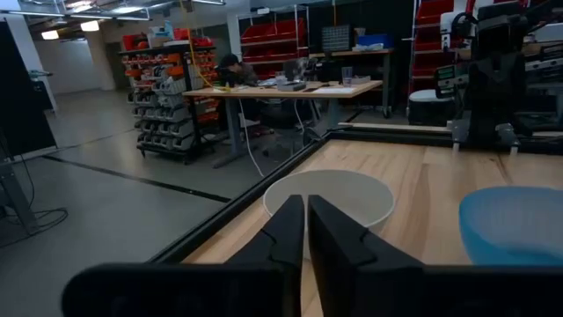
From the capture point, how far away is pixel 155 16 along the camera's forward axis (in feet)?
16.94

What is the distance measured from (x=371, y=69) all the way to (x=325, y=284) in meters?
4.55

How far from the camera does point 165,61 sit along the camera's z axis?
3.14 m

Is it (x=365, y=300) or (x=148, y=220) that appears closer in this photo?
(x=365, y=300)

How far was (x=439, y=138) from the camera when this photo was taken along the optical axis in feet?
2.29

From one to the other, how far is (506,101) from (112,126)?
5.51 meters

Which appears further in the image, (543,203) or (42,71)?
(42,71)

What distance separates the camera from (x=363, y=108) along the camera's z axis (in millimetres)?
4583

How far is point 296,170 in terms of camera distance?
631 millimetres

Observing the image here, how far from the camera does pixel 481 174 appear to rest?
53.5 centimetres

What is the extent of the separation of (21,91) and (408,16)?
4809 millimetres

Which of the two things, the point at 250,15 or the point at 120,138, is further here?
the point at 250,15

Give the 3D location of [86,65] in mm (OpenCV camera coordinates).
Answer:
(-3673, -1787, 5256)

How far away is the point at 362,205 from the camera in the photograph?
1.358 feet

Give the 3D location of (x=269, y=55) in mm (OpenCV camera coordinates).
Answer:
(-242, -1842, 4927)

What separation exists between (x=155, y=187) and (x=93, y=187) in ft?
2.27

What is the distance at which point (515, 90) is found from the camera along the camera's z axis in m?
0.46

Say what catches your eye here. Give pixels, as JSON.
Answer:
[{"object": "grey bowl", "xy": [329, 198]}]
